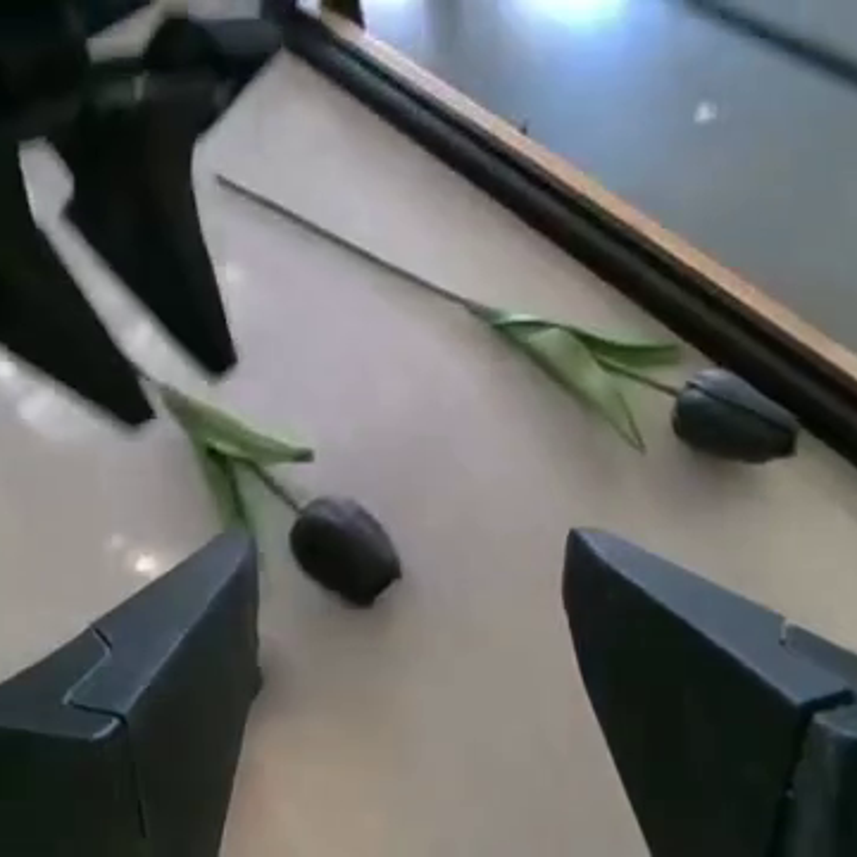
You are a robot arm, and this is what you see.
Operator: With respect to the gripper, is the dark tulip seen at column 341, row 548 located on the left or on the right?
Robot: left
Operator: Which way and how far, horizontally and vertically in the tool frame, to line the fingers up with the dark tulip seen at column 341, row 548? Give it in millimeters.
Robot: left: 16 mm and down: 92 mm
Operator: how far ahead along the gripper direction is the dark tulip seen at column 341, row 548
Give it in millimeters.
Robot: 168 mm
